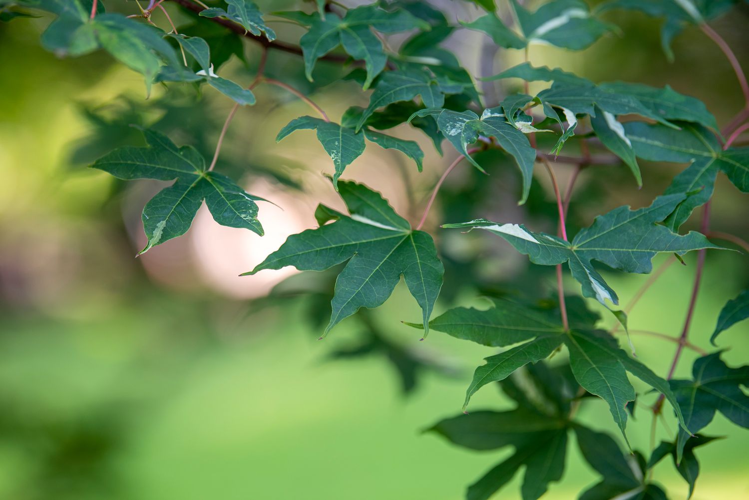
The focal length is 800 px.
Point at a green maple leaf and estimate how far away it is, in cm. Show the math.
Location: (604, 243)
Edge pixels: (445, 225), (719, 247)
Size in pixels = sqrt((719 - 445)^2 + (247 - 225)^2) = 275 px
Physical size: about 10.3 cm
Distance from the camera = focal length * physical size / size in pixels = 800 * 10.3 / 275 = 30.0 cm
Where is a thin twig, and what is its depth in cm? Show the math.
Location: (694, 292)
Edge pixels: (672, 376), (709, 202)
Size in pixels = sqrt((709 - 672)^2 + (376 - 202)^2) = 178 px
Physical size: about 8.0 cm
Distance from the camera = focal length * physical size / size in pixels = 800 * 8.0 / 178 = 36.0 cm
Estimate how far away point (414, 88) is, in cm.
32.1
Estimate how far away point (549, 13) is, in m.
0.393
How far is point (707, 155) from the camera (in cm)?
33.5
